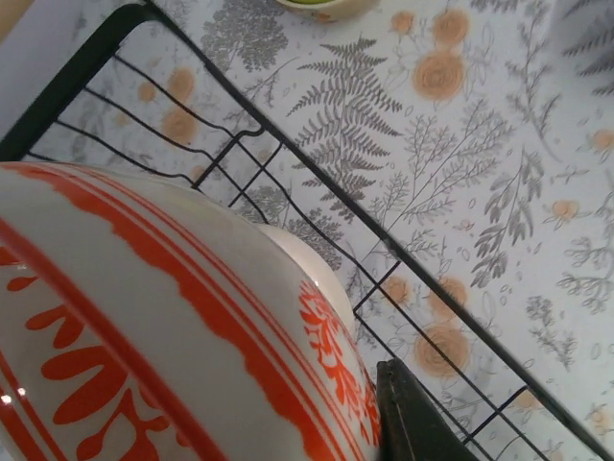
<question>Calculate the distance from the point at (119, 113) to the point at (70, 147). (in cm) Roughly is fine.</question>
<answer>7cm.</answer>
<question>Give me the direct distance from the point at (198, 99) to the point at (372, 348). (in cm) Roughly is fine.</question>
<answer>27cm.</answer>
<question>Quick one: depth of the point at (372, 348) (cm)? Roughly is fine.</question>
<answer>32cm.</answer>
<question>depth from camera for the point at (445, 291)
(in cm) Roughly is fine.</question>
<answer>31cm.</answer>
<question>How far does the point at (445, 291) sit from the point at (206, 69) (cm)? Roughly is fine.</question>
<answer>29cm.</answer>
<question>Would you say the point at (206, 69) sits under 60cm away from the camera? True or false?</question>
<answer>True.</answer>
